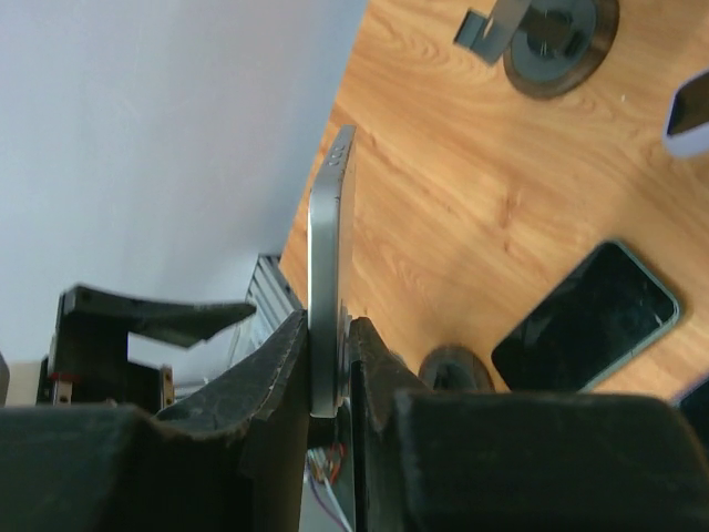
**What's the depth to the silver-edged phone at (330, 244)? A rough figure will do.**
Its depth is about 11cm.

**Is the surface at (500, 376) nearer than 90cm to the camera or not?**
yes

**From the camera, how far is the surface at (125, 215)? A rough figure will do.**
It's about 64cm away.

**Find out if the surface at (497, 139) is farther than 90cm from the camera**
no

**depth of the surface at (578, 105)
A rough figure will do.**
It's about 36cm away.

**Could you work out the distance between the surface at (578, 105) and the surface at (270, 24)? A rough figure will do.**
That's roughly 39cm.

